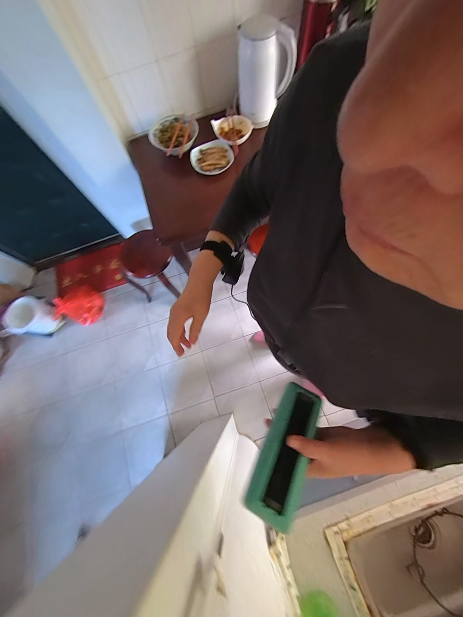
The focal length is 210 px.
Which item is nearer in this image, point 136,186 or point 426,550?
point 426,550

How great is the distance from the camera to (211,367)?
138.7 centimetres

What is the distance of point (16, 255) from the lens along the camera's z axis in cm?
143.1

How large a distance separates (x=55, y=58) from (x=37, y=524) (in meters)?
2.069

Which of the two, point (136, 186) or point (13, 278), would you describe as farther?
point (13, 278)

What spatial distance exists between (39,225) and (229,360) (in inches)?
58.77

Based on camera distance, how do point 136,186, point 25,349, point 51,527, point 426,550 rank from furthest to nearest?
point 25,349
point 51,527
point 136,186
point 426,550

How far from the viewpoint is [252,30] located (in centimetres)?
73.8

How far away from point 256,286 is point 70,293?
1.473 m

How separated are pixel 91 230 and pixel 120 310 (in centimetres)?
60.8

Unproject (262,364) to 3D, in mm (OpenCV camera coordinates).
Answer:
(198, 361, 1377)

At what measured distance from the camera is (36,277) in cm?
161.3

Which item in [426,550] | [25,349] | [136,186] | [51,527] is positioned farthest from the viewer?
[25,349]

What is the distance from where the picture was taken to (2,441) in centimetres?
135.3

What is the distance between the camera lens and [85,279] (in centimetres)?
156.7

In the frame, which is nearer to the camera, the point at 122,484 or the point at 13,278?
the point at 122,484

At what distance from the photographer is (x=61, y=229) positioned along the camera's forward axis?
57.06 inches

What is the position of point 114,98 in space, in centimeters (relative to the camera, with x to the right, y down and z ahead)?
(-47.4, -85.4, 87.0)

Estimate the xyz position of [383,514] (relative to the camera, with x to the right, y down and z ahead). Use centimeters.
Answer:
(40.6, 55.3, 57.3)

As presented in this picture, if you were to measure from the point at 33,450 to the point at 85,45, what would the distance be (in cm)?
198.3

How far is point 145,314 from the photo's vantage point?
1.512m

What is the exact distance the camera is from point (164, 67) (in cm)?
84.9

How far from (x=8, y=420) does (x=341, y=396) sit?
2.033m
